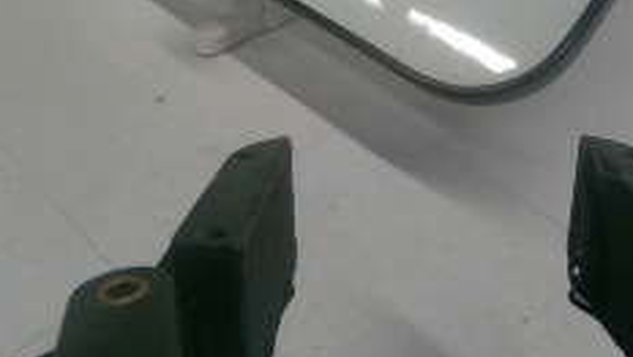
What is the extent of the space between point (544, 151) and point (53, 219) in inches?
5.69

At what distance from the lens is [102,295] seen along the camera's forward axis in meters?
0.070

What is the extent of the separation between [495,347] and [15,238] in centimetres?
12.7

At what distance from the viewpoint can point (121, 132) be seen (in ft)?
0.628

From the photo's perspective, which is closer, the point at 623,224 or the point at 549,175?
the point at 623,224

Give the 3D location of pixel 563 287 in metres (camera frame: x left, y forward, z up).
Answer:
(-0.064, 0.150, -0.028)

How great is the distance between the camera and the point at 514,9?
149 millimetres

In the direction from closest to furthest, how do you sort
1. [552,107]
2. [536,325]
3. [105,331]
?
[105,331]
[536,325]
[552,107]

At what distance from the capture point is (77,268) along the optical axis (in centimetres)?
16.0

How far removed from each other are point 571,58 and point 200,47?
12.7 centimetres

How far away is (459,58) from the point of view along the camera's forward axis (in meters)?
0.155

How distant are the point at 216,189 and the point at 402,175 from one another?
0.099 metres

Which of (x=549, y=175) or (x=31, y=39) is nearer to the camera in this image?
(x=549, y=175)

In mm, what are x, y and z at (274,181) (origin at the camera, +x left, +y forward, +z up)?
(6, 87, 0)

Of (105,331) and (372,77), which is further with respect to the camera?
(372,77)

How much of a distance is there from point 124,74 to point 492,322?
0.476 ft

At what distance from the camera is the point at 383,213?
0.167 m

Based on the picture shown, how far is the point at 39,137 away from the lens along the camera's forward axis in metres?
0.191

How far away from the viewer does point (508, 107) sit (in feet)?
0.636

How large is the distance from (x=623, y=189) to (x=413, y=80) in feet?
0.299

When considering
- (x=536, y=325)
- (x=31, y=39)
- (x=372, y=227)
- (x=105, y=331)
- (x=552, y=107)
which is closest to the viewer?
(x=105, y=331)

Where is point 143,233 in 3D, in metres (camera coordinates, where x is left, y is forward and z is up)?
(0.046, 0.166, -0.014)

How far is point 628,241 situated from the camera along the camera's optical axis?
0.253ft
